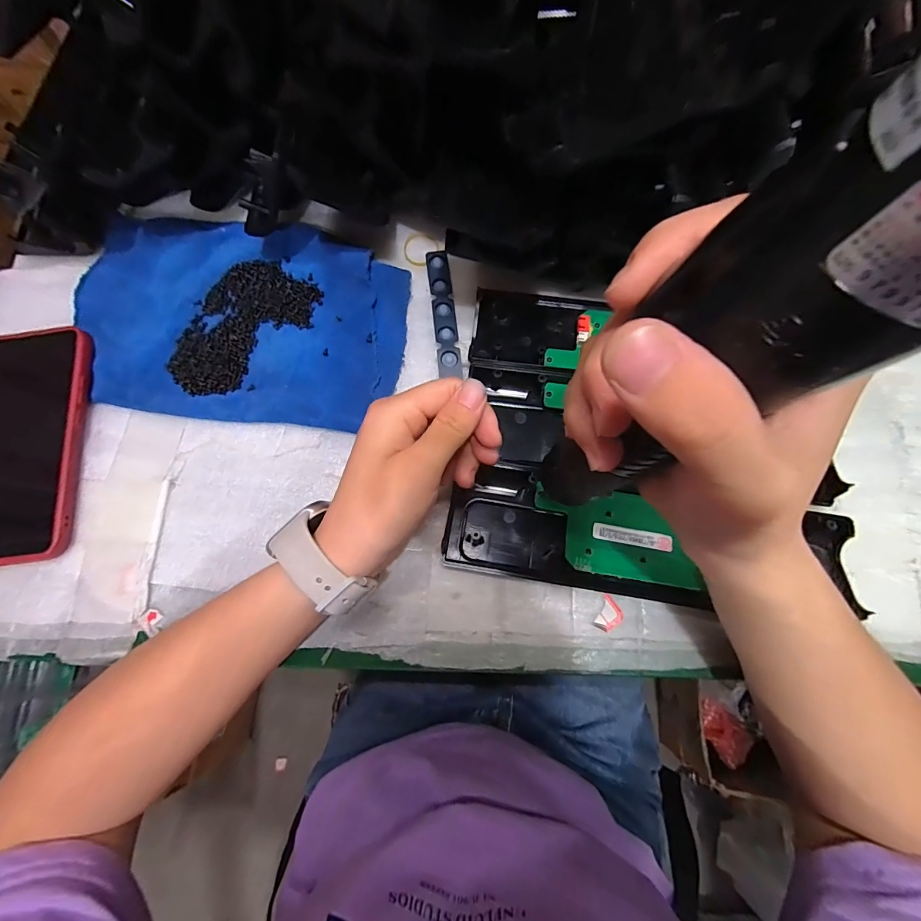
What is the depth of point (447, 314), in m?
0.310
